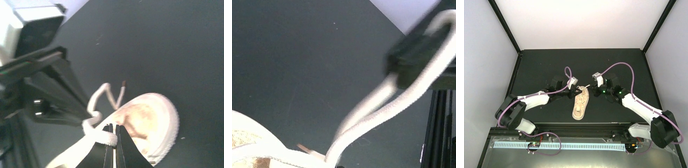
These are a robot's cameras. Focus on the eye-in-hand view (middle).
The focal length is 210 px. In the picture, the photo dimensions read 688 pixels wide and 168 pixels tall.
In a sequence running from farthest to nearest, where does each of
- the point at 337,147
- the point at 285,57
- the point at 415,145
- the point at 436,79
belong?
the point at 415,145
the point at 285,57
the point at 436,79
the point at 337,147

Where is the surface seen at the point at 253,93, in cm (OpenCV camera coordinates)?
(-10.2, 1.1, 23.2)

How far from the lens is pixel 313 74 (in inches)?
12.08

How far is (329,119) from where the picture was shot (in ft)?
0.914

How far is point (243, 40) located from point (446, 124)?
0.419 metres

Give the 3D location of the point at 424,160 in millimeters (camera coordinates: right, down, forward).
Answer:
(134, 128, 354)

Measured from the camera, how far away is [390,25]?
0.587 m

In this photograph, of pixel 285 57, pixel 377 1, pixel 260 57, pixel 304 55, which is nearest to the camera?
pixel 260 57

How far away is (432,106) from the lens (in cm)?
48.3

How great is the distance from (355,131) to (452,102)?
0.521 meters

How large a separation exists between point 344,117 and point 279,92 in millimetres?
98

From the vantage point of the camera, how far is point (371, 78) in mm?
393

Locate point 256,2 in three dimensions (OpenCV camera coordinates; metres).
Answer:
(-0.132, -0.123, 0.322)

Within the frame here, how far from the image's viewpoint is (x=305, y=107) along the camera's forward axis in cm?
26.5

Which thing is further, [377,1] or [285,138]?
[377,1]

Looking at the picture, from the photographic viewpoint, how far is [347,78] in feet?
1.146

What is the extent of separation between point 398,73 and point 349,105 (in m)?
0.231

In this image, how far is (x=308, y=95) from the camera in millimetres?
279

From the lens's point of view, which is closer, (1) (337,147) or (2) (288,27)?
(1) (337,147)

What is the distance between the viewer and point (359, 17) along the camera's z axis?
0.505 metres

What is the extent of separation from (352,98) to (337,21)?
0.595ft

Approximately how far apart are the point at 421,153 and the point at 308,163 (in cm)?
32.6

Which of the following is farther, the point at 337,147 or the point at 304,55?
the point at 304,55
